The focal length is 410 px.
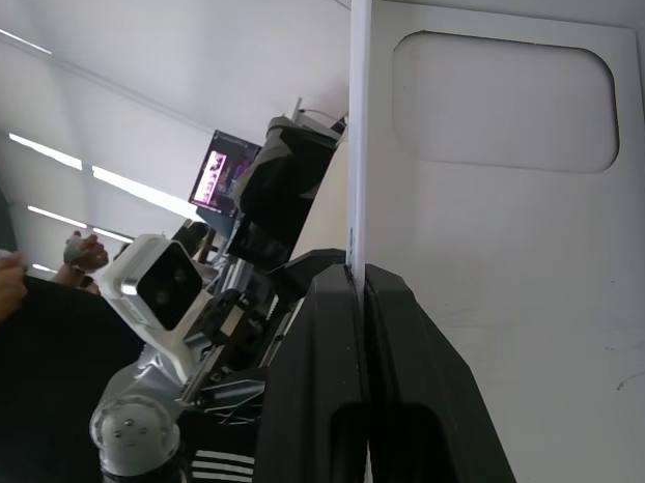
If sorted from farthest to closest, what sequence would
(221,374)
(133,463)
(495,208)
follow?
(133,463) → (221,374) → (495,208)

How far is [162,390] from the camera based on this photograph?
283 mm

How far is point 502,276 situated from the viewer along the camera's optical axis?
131 millimetres

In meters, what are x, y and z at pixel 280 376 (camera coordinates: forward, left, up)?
(0.063, 0.006, -0.021)

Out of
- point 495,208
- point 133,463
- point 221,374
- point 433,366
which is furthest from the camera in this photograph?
point 133,463

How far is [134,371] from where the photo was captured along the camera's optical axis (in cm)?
28.7

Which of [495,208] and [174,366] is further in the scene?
[174,366]

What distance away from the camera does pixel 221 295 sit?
0.794ft

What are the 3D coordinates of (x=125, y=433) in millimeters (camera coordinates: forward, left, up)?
(276, 136, -133)

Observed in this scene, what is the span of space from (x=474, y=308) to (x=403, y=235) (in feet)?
0.103

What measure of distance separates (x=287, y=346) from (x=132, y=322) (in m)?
0.184

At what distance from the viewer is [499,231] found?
137mm

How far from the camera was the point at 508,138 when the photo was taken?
15.0 centimetres

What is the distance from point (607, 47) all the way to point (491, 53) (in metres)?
0.052

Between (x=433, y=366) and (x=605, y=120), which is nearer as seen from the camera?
(x=433, y=366)

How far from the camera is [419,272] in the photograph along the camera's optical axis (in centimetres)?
12.7

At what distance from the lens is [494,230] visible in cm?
13.7

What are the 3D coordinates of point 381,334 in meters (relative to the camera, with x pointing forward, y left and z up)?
(0.069, -0.010, -0.016)

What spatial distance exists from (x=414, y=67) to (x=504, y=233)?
0.227ft

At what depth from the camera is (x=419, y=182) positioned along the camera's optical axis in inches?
5.39

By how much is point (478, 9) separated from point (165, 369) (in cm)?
26.4

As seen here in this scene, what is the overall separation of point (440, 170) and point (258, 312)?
140 millimetres

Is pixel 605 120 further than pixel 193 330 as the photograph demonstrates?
No
